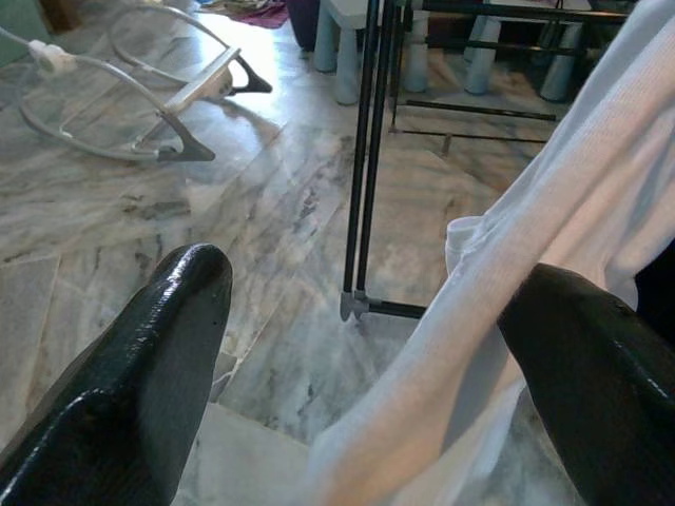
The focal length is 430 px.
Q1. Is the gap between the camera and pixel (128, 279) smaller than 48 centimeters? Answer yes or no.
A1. No.

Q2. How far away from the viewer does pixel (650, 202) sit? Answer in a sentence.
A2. Its depth is about 11.7 centimeters.

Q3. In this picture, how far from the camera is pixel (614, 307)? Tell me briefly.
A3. Maybe 7.1 centimeters.

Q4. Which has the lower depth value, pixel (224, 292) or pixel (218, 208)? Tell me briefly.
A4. Looks like pixel (224, 292).

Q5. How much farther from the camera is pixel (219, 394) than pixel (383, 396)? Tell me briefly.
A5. Around 71.9 centimeters deeper.

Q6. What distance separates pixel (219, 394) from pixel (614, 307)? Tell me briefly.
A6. ~81.9 centimeters

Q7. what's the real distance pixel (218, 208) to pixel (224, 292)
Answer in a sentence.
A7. I'd say 106.4 centimeters.

